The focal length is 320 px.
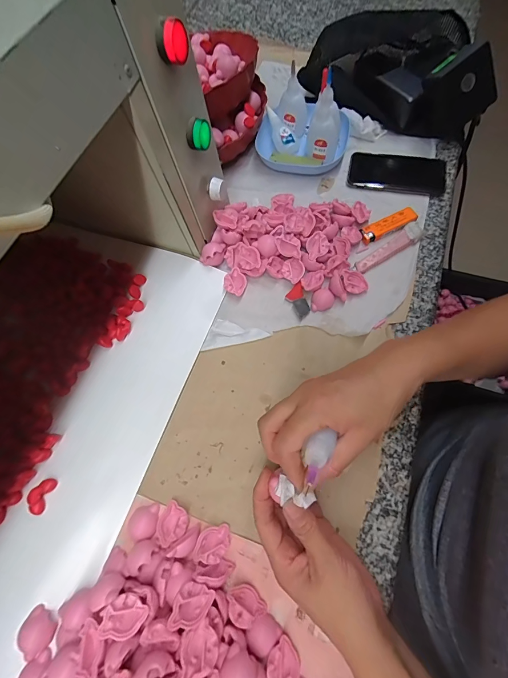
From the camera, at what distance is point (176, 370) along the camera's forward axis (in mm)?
412

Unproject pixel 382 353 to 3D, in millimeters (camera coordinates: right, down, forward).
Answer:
(111, 12, 268)

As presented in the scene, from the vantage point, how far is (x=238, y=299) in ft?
1.353

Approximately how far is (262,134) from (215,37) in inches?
7.00

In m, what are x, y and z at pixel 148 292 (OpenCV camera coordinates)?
(-0.132, -0.059, 0.411)

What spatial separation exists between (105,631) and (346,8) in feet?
3.587

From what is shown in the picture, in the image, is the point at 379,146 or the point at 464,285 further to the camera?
the point at 464,285

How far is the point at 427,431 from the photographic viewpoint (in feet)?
1.268

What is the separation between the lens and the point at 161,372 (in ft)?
1.334

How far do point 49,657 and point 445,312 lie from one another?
1.180 m

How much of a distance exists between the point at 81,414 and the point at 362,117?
0.577 metres

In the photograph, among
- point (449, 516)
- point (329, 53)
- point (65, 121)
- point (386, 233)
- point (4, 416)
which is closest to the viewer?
point (65, 121)

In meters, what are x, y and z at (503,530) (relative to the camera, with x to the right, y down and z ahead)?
(0.168, 0.128, 0.208)

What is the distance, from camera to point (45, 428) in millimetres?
357

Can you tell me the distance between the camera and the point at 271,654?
269 mm

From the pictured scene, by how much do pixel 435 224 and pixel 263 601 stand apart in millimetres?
479

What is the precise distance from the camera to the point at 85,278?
41.3 centimetres

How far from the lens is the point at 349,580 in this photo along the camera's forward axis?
240mm

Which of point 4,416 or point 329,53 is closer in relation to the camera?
point 4,416

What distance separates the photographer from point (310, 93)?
0.525 metres

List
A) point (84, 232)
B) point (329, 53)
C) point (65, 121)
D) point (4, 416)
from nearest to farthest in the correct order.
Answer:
point (65, 121)
point (4, 416)
point (84, 232)
point (329, 53)

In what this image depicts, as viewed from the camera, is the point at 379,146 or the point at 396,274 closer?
the point at 396,274

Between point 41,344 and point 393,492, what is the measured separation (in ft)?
1.365
